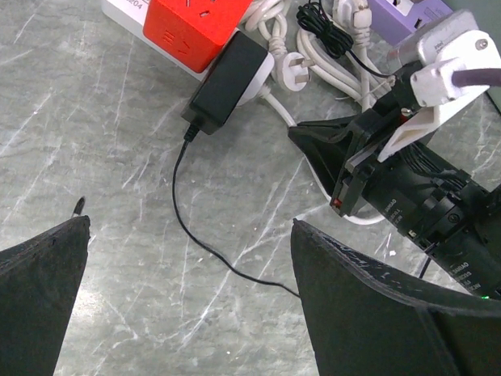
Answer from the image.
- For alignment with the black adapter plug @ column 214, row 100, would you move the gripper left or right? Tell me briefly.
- Should be right.
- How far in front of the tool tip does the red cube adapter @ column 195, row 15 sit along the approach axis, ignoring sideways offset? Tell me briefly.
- 15.6 cm along the approach axis.
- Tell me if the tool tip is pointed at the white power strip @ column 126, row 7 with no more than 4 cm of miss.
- No.
